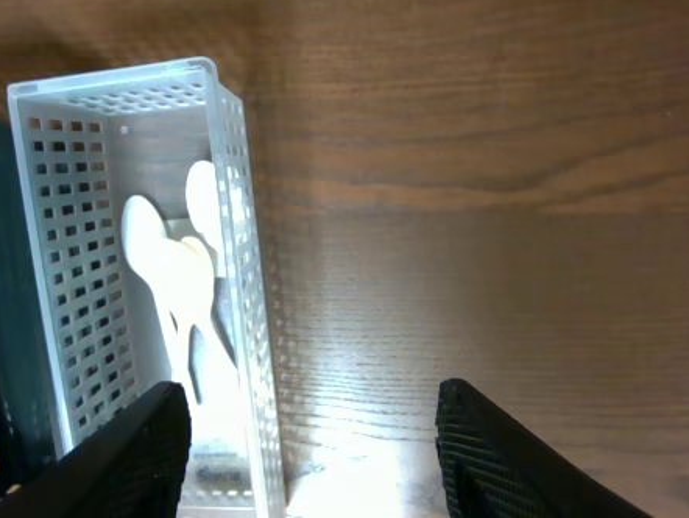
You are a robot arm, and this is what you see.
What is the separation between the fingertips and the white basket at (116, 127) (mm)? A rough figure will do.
Around 322 mm.
